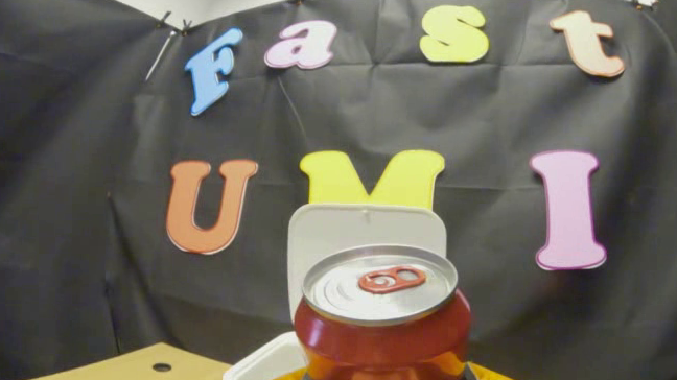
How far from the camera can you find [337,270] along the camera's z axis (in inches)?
4.51

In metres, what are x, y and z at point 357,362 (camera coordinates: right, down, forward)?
(0.004, 0.057, 0.085)

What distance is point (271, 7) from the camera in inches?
41.77

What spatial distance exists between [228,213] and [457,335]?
858 millimetres

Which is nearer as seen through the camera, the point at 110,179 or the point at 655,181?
the point at 655,181

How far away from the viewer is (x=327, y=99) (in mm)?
879

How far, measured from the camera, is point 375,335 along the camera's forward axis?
8.6 centimetres

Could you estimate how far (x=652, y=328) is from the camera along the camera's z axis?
453 mm

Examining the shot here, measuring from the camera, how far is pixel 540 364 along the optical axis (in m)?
0.570

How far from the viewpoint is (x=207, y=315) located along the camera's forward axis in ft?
2.691

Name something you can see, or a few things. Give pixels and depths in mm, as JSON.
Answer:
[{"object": "red pop can", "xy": [382, 358], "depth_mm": 84}]

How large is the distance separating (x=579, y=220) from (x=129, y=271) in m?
1.300

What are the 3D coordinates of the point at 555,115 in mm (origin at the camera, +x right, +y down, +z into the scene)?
(519, -226, 674)

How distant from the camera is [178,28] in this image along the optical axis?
114.0 cm

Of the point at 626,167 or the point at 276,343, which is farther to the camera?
the point at 626,167

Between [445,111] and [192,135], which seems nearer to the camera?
[445,111]

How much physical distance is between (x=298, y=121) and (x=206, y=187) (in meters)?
0.339

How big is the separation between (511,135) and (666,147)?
438mm
